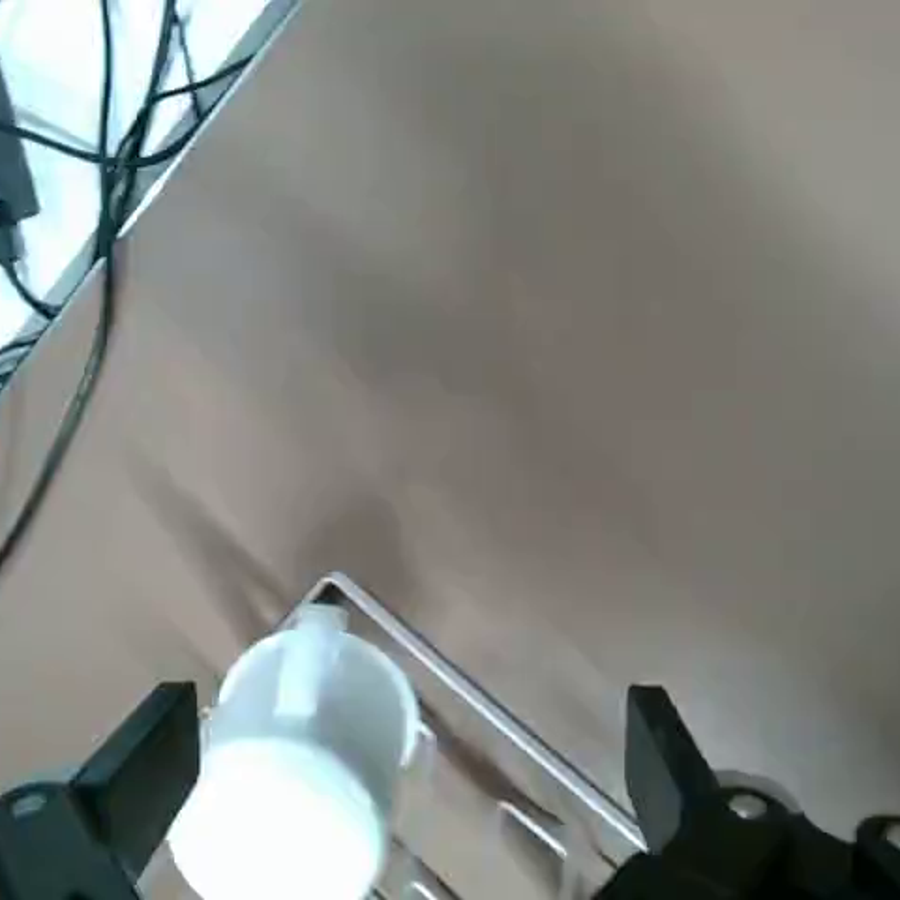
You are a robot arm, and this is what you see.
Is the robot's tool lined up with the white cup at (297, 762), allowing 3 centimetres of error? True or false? false
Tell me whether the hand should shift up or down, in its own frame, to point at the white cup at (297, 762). down
